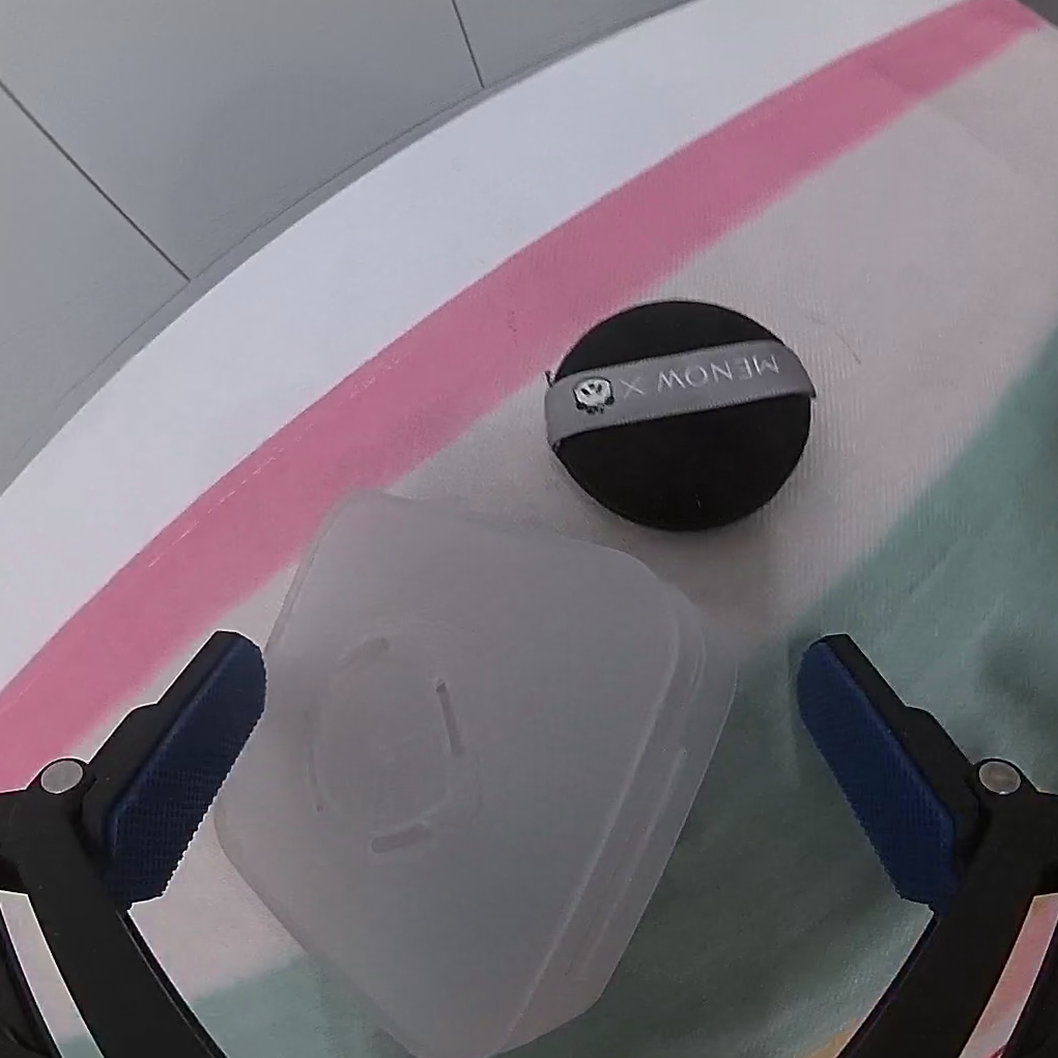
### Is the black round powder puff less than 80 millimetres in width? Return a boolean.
true

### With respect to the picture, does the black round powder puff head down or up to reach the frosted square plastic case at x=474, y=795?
down

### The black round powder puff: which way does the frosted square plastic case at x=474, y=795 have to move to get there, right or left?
right

